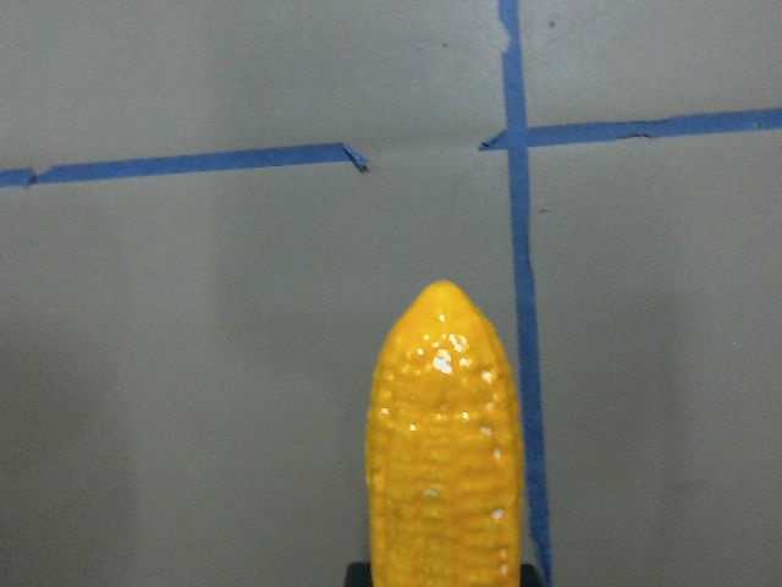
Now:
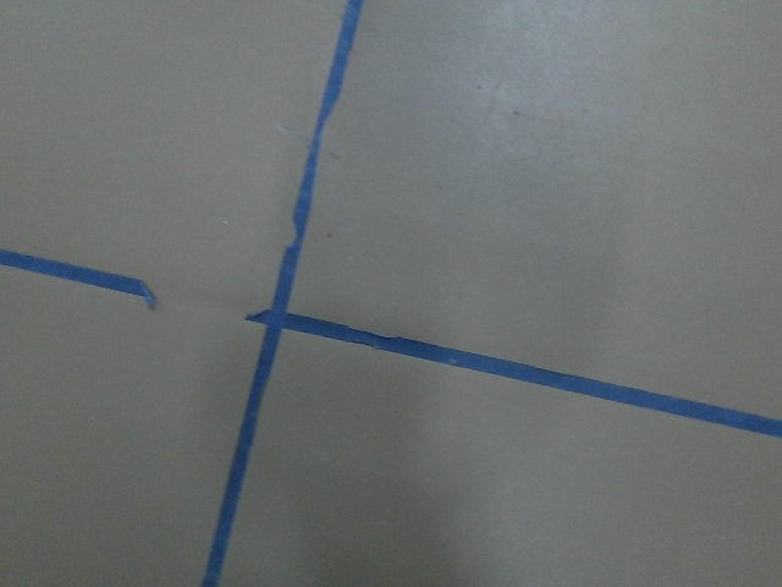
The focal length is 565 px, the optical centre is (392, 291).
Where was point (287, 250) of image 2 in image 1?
[507, 55]
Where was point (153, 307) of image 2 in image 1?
[363, 166]
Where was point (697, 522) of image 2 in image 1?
out of view
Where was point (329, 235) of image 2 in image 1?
[553, 24]
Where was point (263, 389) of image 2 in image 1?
[525, 225]
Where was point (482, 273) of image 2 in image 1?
[757, 11]
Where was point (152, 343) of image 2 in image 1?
[374, 210]
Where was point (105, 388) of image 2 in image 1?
[333, 278]
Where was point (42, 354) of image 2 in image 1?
[247, 260]
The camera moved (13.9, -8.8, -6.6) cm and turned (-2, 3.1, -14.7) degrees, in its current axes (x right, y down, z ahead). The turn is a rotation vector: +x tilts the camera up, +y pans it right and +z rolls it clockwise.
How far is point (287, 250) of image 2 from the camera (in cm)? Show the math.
In image 1: (507, 55)
Lens distortion: small
Corrected for the turn = (507, 55) rotated by (2, -3.1, 14.7) degrees = (536, 68)
Parallax in x = 536 - 287 = 249 px
Pixels from centre = 536 - 392 = 144 px
Depth = (focal length × move right - pixels from centre × move ahead) / parallax = (565 × 13.9 - 144 × (-6.6)) / 249 = (7853.5 - (-950.4)) / 249 = 8803.9 / 249 = 35.4 cm
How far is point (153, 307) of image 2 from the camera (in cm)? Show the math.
In image 1: (363, 166)
Lens distortion: small
Corrected for the turn = (363, 166) rotated by (2, -3.1, 14.7) degrees = (368, 138)
Parallax in x = 368 - 153 = 215 px
Pixels from centre = 368 - 392 = -24 px
Depth = (focal length × move right - pixels from centre × move ahead) / parallax = (565 × 13.9 - (-24) × (-6.6)) / 215 = (7853.5 - 158.4) / 215 = 7695.1 / 215 = 35.8 cm
